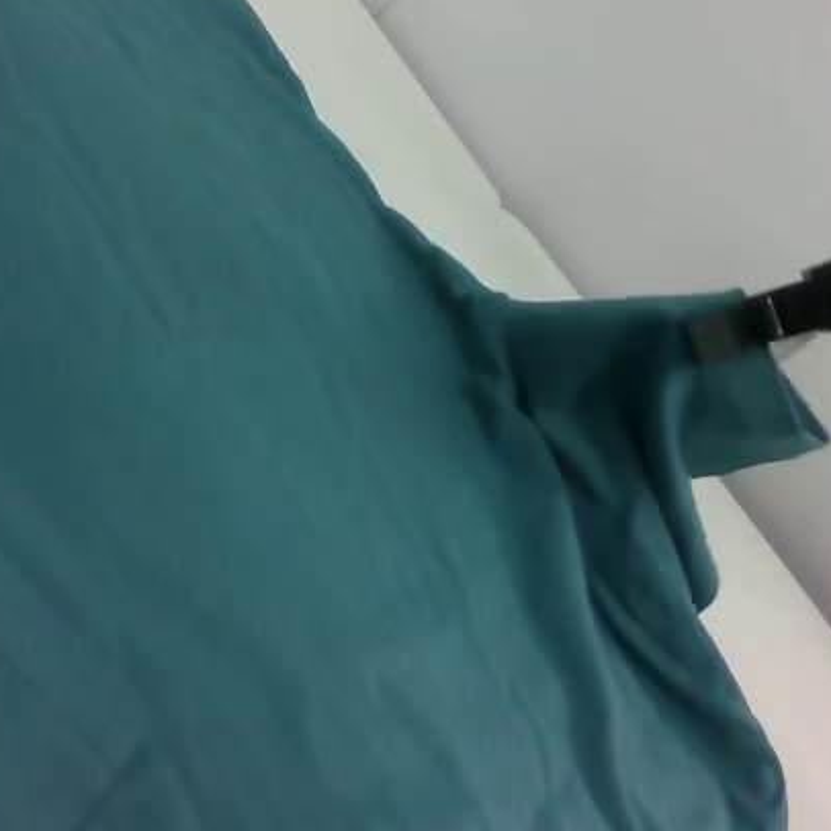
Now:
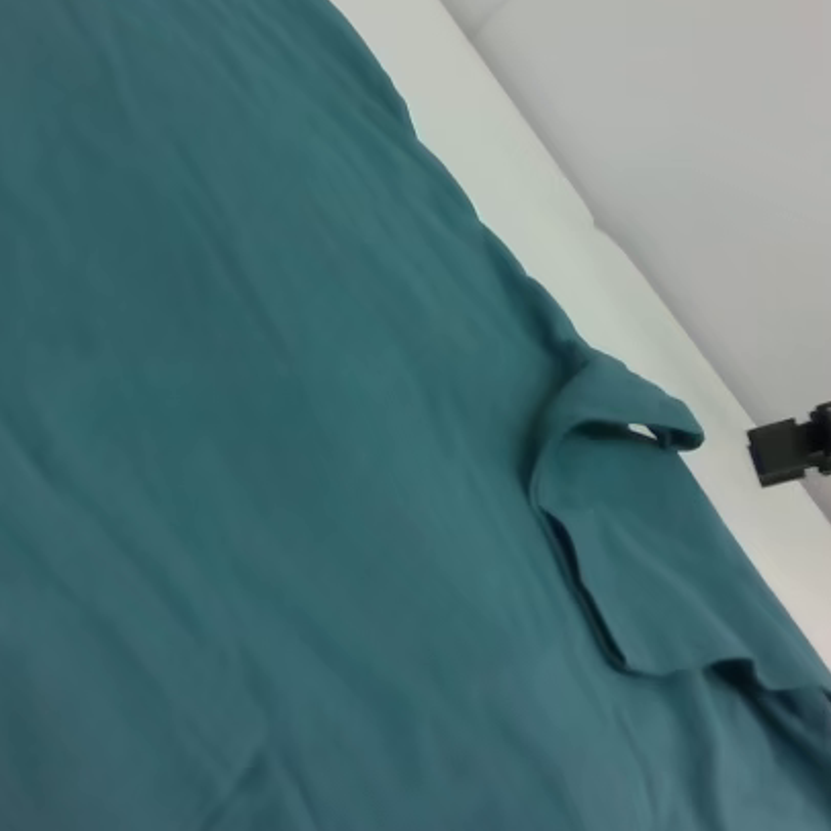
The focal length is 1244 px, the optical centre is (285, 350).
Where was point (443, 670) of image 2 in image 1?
[334, 650]
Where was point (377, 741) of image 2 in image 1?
[265, 725]
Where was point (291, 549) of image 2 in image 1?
[178, 536]
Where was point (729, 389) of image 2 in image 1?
hidden
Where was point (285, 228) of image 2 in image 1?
[177, 211]
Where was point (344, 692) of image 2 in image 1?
[232, 677]
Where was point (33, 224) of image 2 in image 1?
out of view
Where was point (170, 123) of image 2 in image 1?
[56, 107]
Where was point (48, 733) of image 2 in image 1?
out of view
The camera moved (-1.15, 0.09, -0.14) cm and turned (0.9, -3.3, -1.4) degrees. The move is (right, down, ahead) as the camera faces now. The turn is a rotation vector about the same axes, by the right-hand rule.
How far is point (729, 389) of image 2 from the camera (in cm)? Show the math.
Match in image 1: hidden, so can't triangulate
Depth by eye ≈ 82.8 cm
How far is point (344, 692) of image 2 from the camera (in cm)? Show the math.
Match in image 1: (232, 677)
Lens distortion: small
Corrected for the turn = (232, 677) rotated by (-0.9, 3.3, 1.4) degrees = (295, 697)
Shift in x = 295 − 344 = -49 px
Pixels from centre = 295 − 285 = 10 px
Depth = (focal length × move right − pixels from centre × move ahead) / shift = (1244 × (-1.15) − 10 × (-0.14)) / (-49) = (-1430.6 − (-1.4)) / (-49) = -1429.2 / (-49) = 29.2 cm
